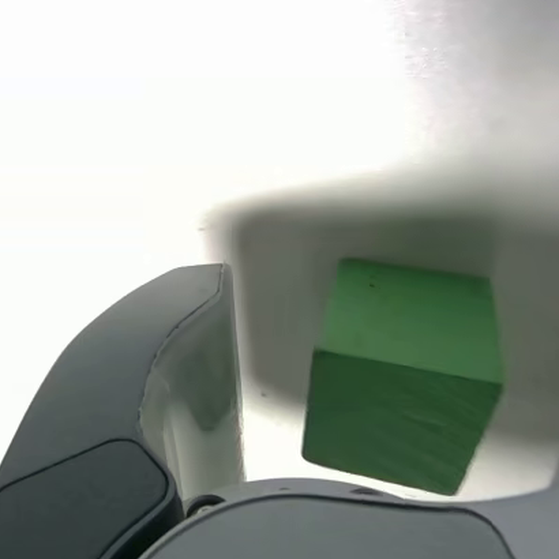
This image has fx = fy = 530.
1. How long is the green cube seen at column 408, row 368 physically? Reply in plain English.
Estimated 53 mm.
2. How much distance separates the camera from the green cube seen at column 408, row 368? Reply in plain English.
The depth is 110 mm.
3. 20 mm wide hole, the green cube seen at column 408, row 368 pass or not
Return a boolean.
False
